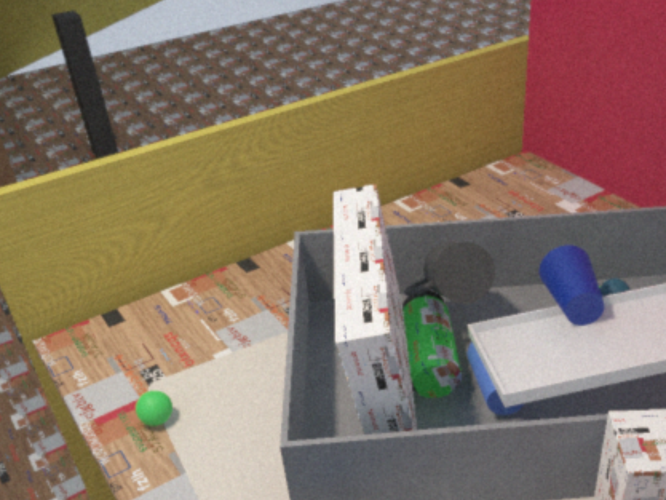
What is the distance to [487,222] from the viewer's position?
3.527 ft

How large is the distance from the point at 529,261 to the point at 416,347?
0.267 m

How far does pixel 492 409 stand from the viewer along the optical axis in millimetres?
899

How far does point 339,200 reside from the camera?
0.935 meters

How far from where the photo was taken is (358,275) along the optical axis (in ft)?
2.642

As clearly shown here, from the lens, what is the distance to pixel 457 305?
110.7 cm

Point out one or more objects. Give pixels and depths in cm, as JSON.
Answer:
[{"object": "cup", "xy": [572, 285], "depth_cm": 89.7}, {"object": "ball", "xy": [154, 408], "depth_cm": 94.3}]

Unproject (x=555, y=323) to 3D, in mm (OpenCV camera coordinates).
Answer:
(274, 91, 924)

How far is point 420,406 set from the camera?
3.098ft

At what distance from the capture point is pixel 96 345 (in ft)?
3.655

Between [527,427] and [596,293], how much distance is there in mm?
220

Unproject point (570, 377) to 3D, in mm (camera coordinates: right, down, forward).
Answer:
(253, 136, 794)

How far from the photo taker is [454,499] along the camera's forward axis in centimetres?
80.3
